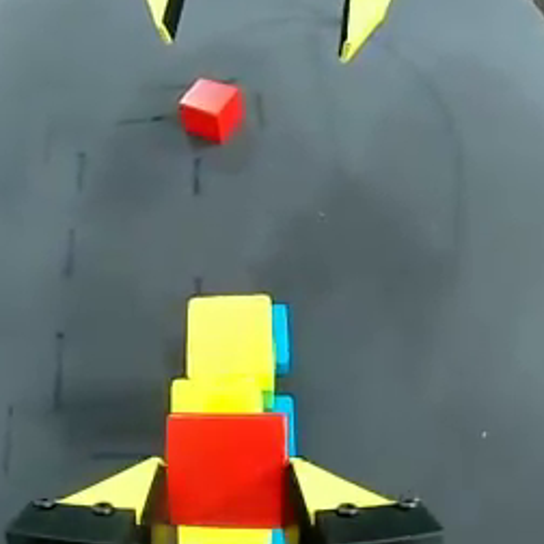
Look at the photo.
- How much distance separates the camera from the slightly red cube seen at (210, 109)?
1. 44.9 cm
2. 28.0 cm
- 2
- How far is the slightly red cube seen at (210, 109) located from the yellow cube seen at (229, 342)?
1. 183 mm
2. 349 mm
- 1
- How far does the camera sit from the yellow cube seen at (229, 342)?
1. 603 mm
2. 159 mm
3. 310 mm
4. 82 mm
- 2
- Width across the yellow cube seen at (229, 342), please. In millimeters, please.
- 30 mm
